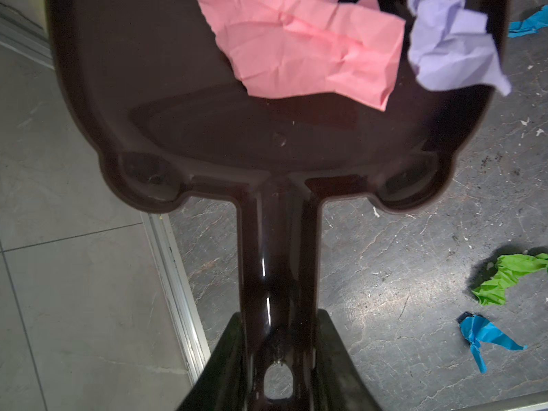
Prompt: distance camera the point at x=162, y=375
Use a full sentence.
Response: The depth of the point at x=162, y=375 is 43.4 centimetres.

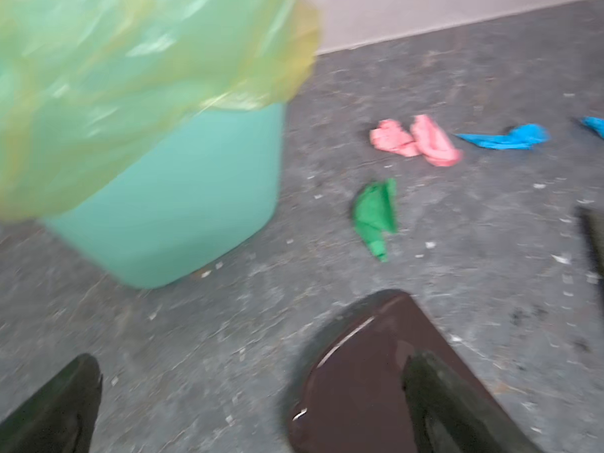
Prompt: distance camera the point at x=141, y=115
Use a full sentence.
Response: The depth of the point at x=141, y=115 is 12.5 centimetres.

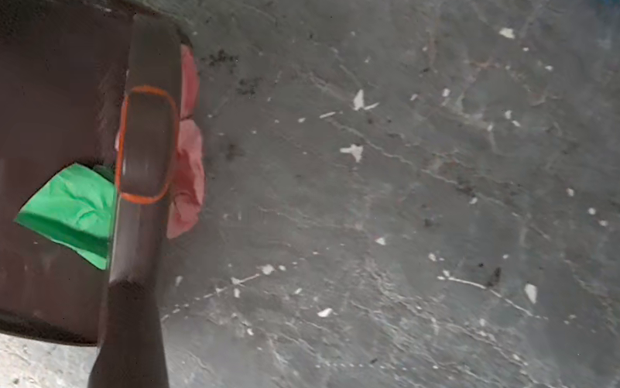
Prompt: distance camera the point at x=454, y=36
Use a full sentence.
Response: The depth of the point at x=454, y=36 is 31.0 centimetres.

